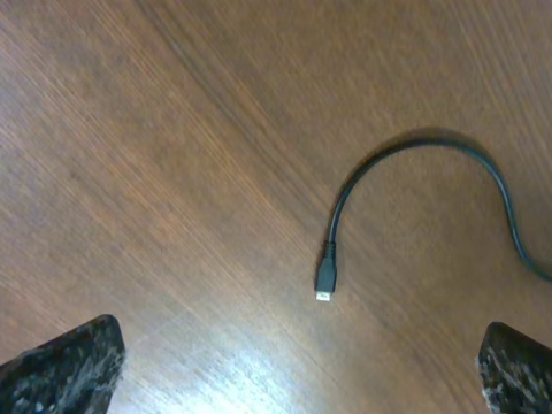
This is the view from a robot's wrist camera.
How far back from the lens is pixel (x=46, y=158) (cm)? Number only.
Answer:
23.9
Please tell me the depth of pixel (x=462, y=106) as seen from the camera. Answer in cm. Number only.
Answer:
26.3
From where this photo was taken, how far away is pixel (x=489, y=128) (cm)? Number only.
Answer:
27.0
which one closer to camera, pixel (x=492, y=375) or pixel (x=374, y=317)?
Answer:
pixel (x=492, y=375)
Can you estimate how far pixel (x=366, y=294) is from pixel (x=66, y=235) (cm)? Number only.
Answer:
21.6
In this picture, how far from the camera is pixel (x=66, y=235) (cm)? Number only.
Answer:
25.2
Report the depth value at pixel (x=366, y=294). Answer in cm. Number only.
Answer:
29.1
In the actual world, pixel (x=492, y=375) is how far from pixel (x=46, y=158) (cm)? Number only.
Answer:
25.6
